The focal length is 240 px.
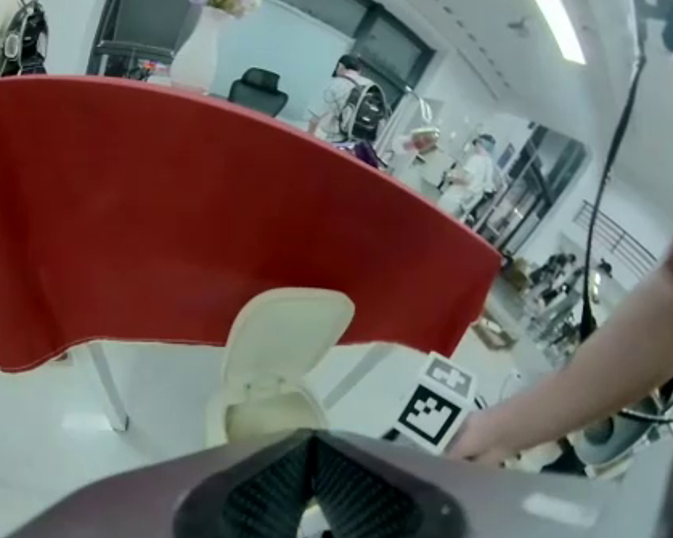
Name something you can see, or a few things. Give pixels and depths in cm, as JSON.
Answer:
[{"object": "bin", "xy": [273, 352], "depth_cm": 36.2}]

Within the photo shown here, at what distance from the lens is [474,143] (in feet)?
10.015

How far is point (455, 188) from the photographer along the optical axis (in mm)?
3269

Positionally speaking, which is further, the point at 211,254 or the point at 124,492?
the point at 211,254

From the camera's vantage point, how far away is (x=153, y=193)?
18.0 centimetres

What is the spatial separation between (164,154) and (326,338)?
1.090 feet

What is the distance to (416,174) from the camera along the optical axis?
2.980 meters

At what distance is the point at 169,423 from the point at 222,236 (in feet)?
2.213

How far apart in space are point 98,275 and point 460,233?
48.5 cm

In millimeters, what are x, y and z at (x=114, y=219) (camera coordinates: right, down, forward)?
(-201, -55, 173)

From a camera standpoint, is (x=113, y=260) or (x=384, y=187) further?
(x=384, y=187)

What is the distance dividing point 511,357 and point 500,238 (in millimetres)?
3574

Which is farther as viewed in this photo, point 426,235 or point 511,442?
point 426,235

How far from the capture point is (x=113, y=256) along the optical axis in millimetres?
188

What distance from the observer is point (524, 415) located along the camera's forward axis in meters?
0.185

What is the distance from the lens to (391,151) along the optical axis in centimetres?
65.0

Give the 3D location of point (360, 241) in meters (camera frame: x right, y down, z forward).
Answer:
(0.030, -0.034, 0.305)

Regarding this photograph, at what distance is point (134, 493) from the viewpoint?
0.112 feet
